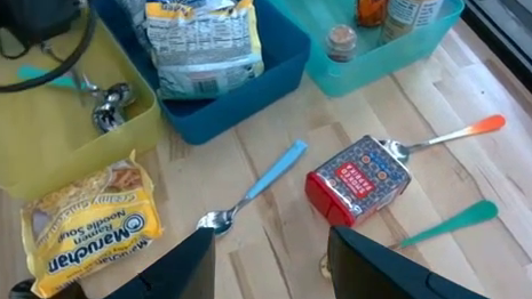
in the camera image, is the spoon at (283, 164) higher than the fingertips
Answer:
Yes.
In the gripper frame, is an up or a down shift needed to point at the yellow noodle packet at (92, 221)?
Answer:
Down.
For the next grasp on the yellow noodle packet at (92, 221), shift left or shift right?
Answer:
Left.
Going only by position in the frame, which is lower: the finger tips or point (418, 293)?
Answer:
Point (418, 293).
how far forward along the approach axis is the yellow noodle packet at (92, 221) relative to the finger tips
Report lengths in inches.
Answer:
9.1 inches.
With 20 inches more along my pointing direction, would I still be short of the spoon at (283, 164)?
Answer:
No.
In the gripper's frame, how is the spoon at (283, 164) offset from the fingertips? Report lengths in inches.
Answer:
1.2 inches right, 2.8 inches down and 11.7 inches forward.
